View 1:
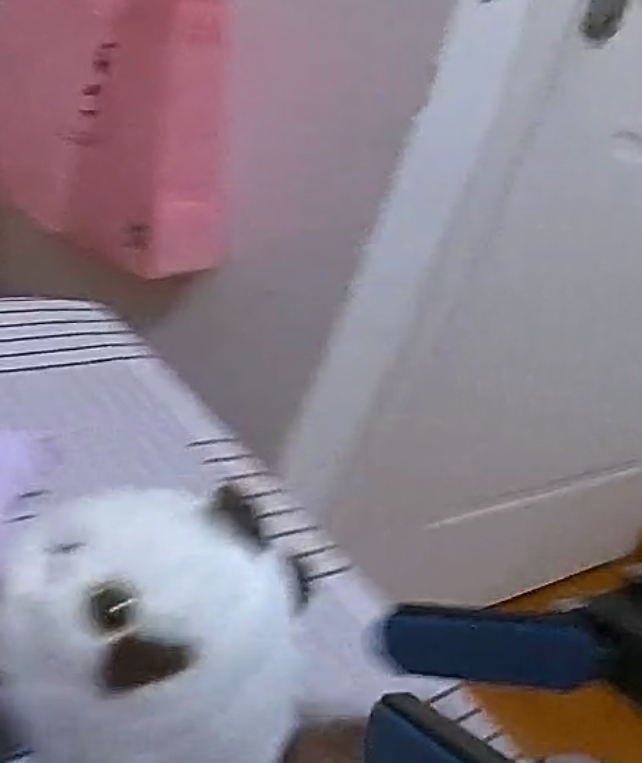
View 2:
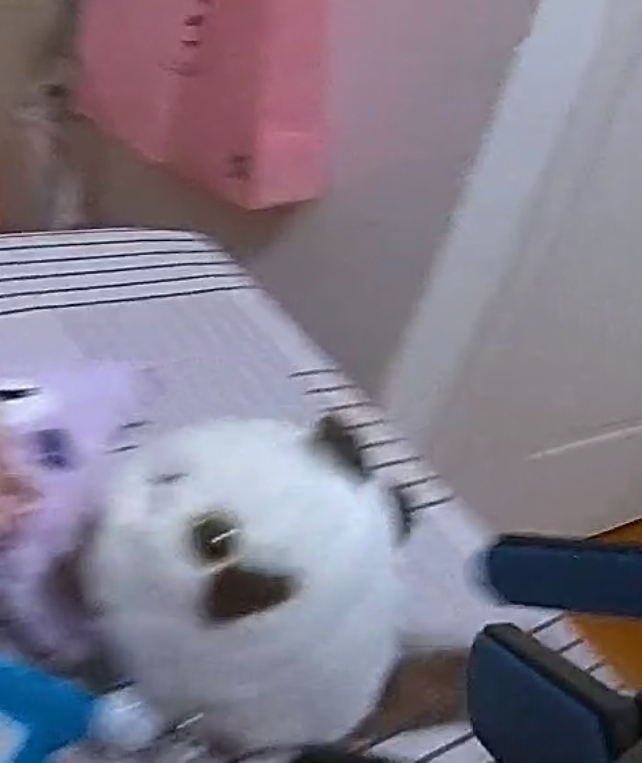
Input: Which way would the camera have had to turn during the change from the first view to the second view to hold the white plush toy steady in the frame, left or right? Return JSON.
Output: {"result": "right"}
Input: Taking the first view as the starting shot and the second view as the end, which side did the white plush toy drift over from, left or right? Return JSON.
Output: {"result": "left"}
